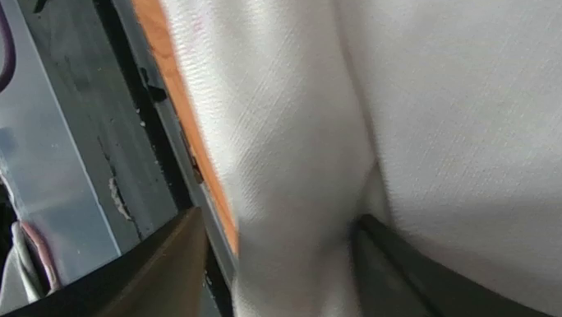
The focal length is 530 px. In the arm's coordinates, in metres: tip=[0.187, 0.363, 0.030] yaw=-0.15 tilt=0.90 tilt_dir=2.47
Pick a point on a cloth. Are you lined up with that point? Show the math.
Cloth: pixel (496, 45)
Going straight down, the gripper lands at: (338, 191)
Offset right in the picture ~ 0.043 m
Offset up in the picture ~ 0.054 m
Picture right, in the arm's axes = (cos(yaw), sin(yaw)) = (cos(-0.15), sin(-0.15)) = (0.989, -0.149)
Picture up, in the arm's axes = (-sin(yaw), cos(yaw)) = (0.149, 0.989)
Move = offset right * picture right + offset up * picture up = 0.043 * (0.989, -0.149) + 0.054 * (0.149, 0.989) = (0.051, 0.047) m
Goal = tip + move = (0.187, 0.363) + (0.051, 0.047) = (0.238, 0.410) m
Length of the move = sqrt(0.051**2 + 0.047**2) = 0.069 m
Lined up (within 0.02 m)? 0.069 >= 0.02, so no
